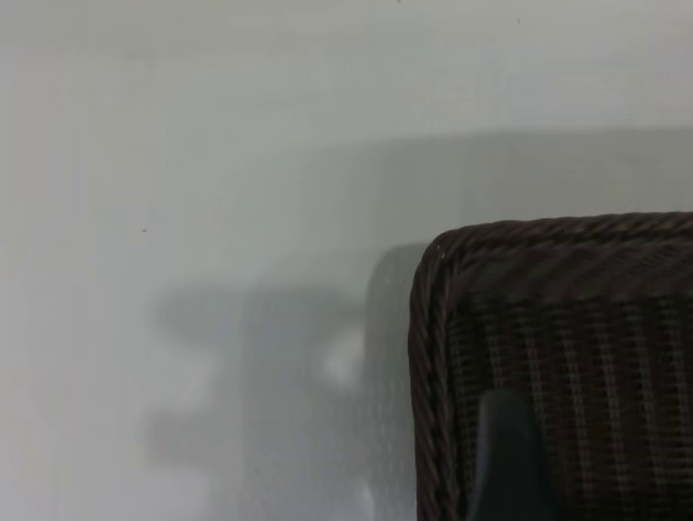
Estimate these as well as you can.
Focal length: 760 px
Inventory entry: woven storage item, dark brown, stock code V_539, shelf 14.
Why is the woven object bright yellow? It isn't yellow; it's dark brown.
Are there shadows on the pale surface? Yes, there are.
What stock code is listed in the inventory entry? The stock code listed is V_539.
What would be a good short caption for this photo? Corner of a dark woven item on a pale surface
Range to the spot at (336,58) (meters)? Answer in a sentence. The camera's distance to the spot at (336,58) comes out to 0.44 meters.
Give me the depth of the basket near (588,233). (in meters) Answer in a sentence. Along the camera's viewing axis, the basket near (588,233) is 0.34 meters out.
